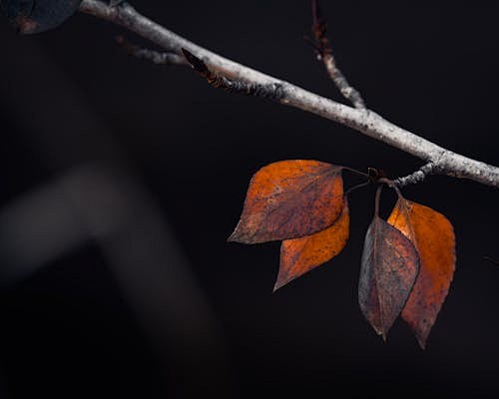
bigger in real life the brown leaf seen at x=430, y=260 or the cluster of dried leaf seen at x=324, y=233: the cluster of dried leaf
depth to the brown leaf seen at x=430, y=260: 366 millimetres
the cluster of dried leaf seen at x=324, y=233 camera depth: 366 millimetres
